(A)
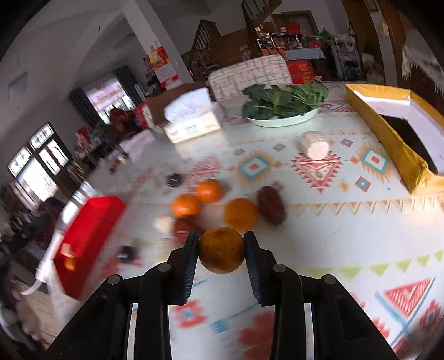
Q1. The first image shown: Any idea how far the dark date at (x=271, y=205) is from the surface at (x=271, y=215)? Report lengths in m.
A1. 0.011 metres

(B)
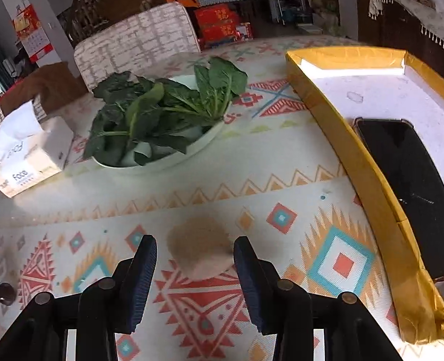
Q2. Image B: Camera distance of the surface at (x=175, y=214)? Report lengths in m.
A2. 0.178 metres

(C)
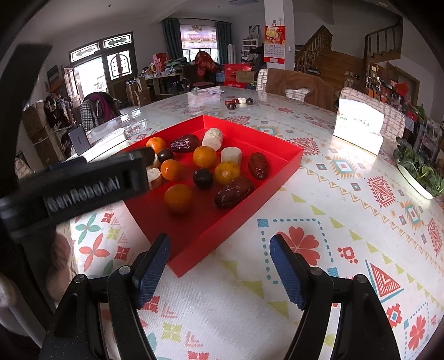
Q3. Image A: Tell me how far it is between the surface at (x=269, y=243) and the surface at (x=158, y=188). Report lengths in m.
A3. 0.239 metres

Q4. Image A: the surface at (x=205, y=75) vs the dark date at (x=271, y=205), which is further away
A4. The surface at (x=205, y=75)

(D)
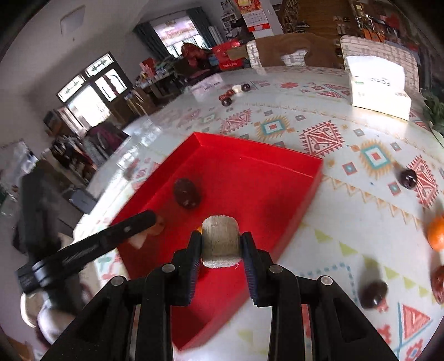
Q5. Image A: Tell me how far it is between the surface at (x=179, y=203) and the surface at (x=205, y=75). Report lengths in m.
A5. 3.840 metres

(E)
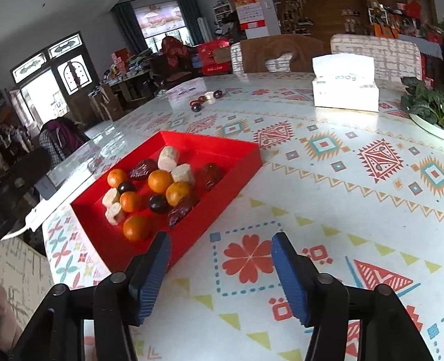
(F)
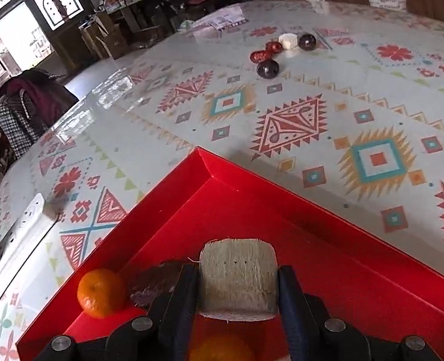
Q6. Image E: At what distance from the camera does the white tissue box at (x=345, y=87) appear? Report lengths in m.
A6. 0.336 metres

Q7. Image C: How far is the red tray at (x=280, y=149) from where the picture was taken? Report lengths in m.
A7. 0.260 metres

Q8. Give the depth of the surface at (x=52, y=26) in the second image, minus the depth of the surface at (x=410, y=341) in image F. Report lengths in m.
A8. 1.408 metres

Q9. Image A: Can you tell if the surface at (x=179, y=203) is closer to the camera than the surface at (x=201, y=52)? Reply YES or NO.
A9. YES

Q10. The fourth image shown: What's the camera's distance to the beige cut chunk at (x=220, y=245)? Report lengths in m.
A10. 0.109 metres

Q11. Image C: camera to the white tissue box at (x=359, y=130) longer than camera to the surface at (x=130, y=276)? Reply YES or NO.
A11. YES

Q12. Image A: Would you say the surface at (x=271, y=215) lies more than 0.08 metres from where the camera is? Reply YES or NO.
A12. YES

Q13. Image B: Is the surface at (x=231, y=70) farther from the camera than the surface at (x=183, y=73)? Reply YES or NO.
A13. NO

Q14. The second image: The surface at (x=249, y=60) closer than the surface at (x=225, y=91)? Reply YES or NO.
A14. NO

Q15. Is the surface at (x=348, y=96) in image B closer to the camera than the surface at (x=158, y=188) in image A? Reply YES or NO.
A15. YES

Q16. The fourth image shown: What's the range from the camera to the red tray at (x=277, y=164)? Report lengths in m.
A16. 0.217 metres

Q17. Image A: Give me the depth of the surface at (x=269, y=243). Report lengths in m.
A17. 0.157 metres

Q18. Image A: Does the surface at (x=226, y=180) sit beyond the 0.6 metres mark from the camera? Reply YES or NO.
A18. NO

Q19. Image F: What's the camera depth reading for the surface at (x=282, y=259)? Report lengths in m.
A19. 0.168 metres

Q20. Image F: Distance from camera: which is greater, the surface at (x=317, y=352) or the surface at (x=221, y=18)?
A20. The surface at (x=221, y=18)

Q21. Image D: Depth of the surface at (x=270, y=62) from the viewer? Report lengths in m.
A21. 0.661 metres

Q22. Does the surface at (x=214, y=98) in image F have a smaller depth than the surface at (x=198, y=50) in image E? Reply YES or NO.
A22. YES

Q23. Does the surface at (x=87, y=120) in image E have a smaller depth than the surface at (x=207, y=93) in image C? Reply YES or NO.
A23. NO

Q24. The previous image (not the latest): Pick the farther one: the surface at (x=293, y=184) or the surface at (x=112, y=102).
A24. The surface at (x=112, y=102)

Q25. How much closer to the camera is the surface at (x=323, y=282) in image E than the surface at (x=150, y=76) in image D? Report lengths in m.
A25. 3.144 metres

